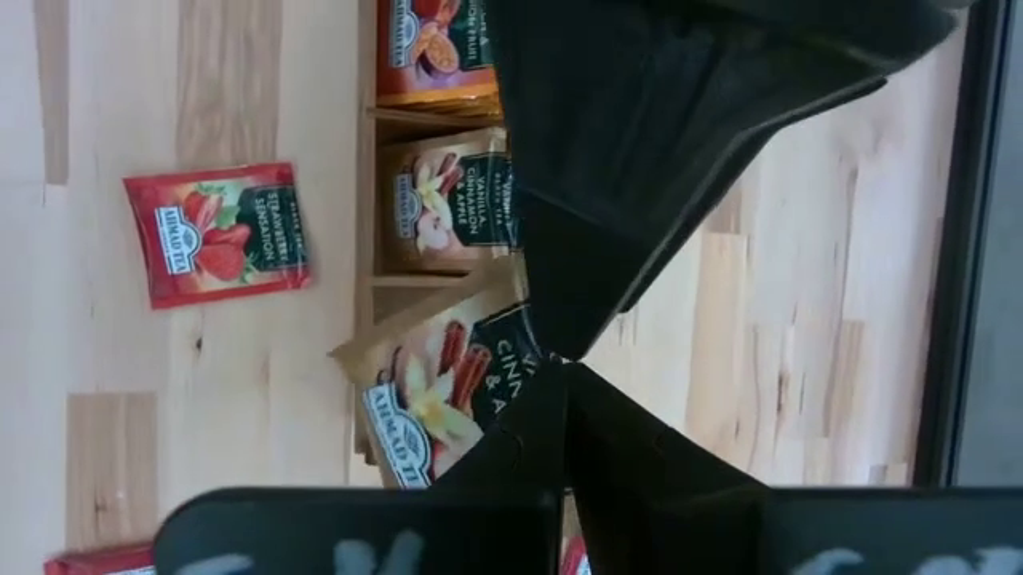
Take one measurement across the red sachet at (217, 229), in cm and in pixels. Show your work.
Actual size ~ 6.3 cm
Edges: (209, 172), (228, 297)
Apparent size = sqrt((228 - 209)**2 + (297 - 172)**2) = 126 px
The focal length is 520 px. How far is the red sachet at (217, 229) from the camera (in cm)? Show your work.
Distance from the camera = focal length * actual size / apparent size = 520 * 6.3 / 126 = 26.0 cm
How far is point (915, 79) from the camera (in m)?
0.386
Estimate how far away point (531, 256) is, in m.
0.099
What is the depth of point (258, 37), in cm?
26.0
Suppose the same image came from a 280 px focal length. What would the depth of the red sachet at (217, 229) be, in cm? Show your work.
Distance from the camera = focal length * actual size / apparent size = 280 * 6.3 / 126 = 14.0 cm
